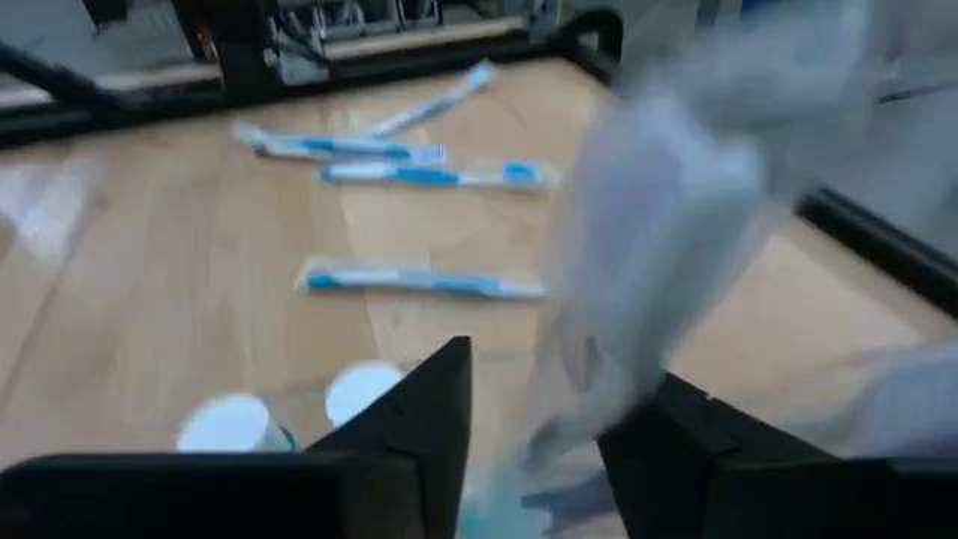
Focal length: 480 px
Input: Along the direction of approach, how far does the toothbrush at (x=524, y=174) lie ahead of the tips? [inches] Number only.
Output: 11.5
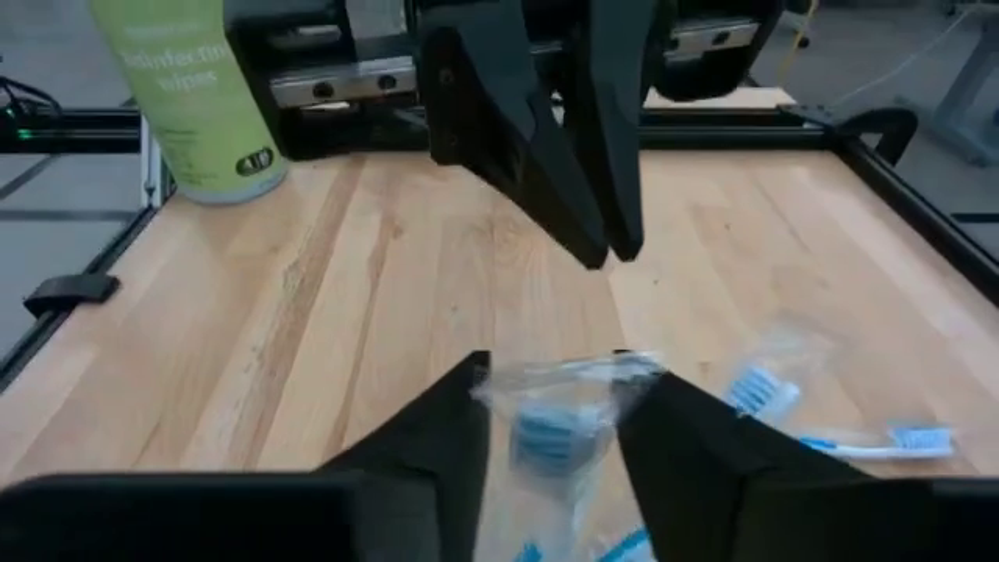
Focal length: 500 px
Input: Along the direction of approach, how far does the pale-green container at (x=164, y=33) lie ahead of the tips? [inches] Number only.
Output: 12.9
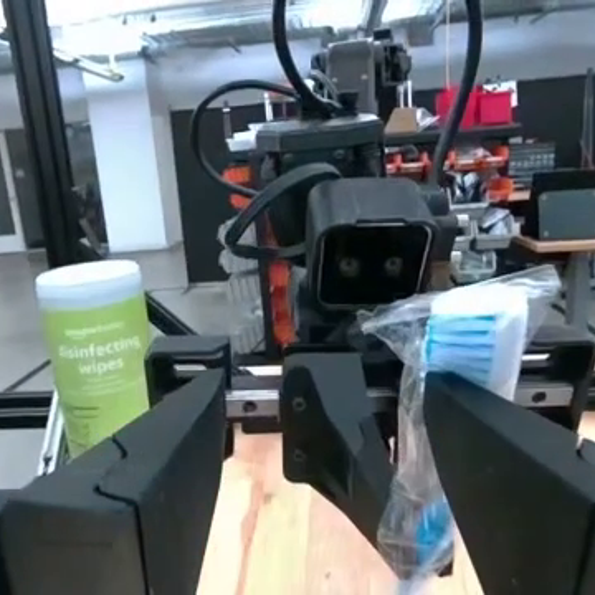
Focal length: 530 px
Input: Along the direction of approach, how far does the pale-green wipes canister lie ahead of the tips? [inches] Number only.
Output: 15.3
